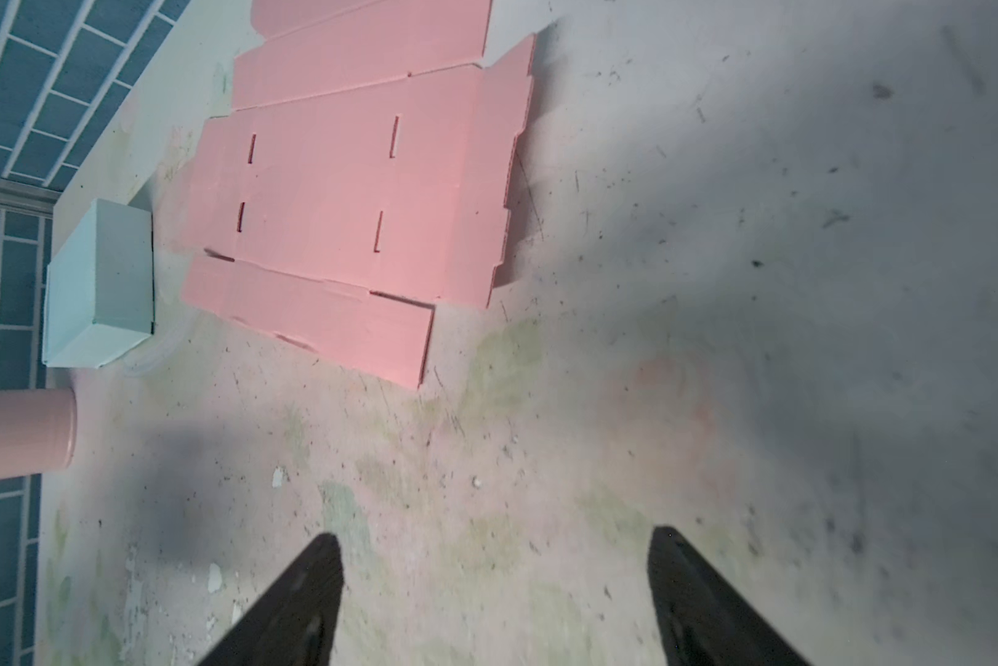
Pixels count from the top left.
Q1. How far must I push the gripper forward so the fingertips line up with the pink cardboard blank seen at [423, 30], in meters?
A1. 0.183

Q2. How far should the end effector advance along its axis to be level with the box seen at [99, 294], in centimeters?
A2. 25.4

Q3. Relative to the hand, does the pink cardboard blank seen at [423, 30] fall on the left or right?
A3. left

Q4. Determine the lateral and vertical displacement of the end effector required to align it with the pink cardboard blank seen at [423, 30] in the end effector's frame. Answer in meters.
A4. 0.029 left, 0.112 up

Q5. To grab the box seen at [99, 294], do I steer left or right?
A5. left

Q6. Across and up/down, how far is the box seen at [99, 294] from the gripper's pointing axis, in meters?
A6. 0.317 left, 0.053 down

